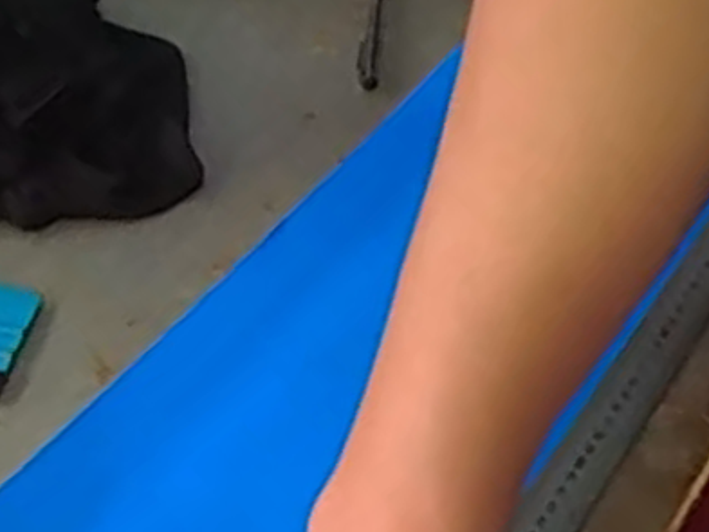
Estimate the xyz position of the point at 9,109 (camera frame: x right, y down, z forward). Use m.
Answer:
(-0.191, -0.087, 0.606)

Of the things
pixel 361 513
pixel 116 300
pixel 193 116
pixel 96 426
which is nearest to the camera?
pixel 361 513

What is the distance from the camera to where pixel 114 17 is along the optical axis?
0.723 meters

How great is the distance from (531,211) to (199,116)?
39.1 cm

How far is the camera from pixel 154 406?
1.704 ft

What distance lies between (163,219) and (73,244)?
2.09 inches

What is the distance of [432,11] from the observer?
757 mm

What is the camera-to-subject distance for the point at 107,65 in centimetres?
65.3

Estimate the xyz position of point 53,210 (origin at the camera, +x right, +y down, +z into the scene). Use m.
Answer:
(-0.165, -0.031, 0.599)

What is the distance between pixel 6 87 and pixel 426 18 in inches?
11.19

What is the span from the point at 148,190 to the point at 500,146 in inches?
13.31

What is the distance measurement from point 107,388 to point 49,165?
5.80 inches

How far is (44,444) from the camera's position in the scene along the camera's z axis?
0.510 meters

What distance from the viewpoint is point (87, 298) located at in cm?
57.0

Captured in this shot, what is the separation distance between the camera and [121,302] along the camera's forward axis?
1.875 ft

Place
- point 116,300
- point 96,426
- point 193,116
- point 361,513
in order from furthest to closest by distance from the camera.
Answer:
point 193,116 > point 116,300 > point 96,426 > point 361,513

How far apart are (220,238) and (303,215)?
0.049m

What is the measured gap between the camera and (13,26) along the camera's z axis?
648mm

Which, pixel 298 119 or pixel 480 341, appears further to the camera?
pixel 298 119

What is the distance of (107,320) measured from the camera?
1.846 ft

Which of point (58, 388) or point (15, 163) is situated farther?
point (15, 163)

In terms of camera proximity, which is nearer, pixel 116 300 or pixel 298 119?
pixel 116 300

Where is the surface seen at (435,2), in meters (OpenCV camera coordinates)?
(0.053, -0.176, 0.766)
